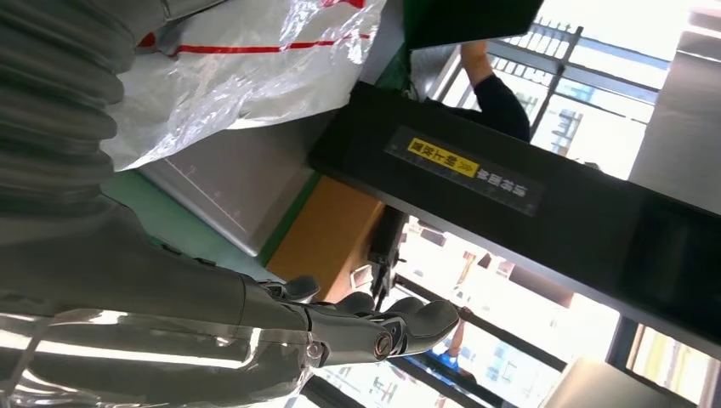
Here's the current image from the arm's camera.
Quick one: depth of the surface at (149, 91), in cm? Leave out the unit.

17.6

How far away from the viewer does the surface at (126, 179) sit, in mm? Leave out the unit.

295

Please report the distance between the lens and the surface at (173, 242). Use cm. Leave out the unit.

38.9

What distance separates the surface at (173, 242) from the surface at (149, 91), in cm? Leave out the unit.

25.2

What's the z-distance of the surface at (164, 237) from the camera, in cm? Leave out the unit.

37.2

